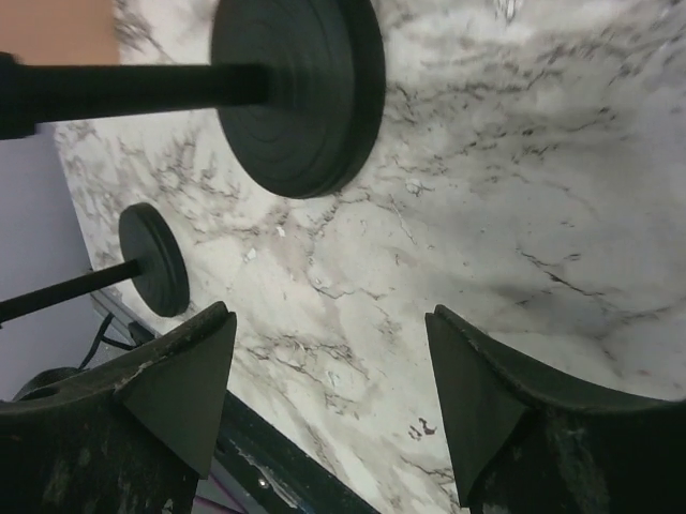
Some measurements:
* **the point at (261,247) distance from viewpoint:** 27 cm.
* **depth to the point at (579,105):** 12 cm.
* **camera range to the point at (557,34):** 12 cm.
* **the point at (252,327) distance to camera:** 31 cm.
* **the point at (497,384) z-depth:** 8 cm.
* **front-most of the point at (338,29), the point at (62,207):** The point at (338,29).
